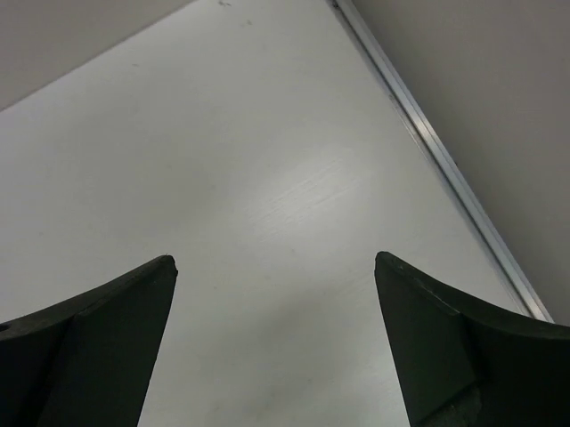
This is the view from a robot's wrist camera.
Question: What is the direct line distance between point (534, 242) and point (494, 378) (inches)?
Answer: Roughly 15.9 inches

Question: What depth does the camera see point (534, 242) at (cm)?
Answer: Roughly 38.9 centimetres

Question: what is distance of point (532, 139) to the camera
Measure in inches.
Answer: Roughly 12.6 inches

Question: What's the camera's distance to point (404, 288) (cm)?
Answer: Roughly 11.1 centimetres

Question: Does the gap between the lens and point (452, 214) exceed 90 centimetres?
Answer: No

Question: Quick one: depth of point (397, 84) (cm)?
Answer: Roughly 42.1 centimetres

